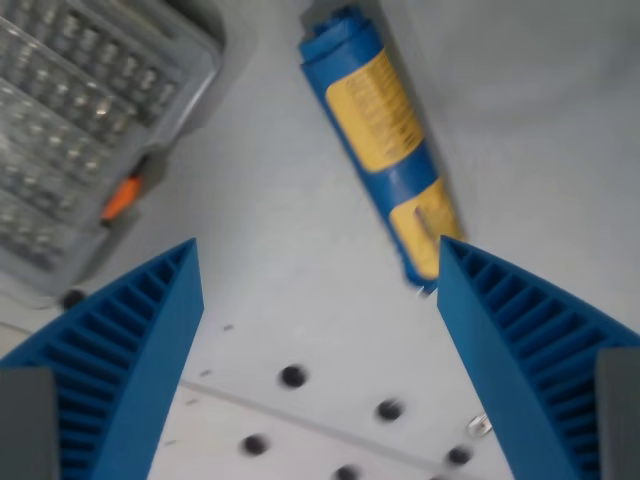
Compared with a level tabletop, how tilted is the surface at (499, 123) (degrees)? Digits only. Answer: 0
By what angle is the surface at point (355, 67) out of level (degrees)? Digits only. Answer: 5
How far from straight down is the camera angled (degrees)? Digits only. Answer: 25
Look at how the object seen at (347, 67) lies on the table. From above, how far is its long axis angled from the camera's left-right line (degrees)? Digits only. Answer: 63
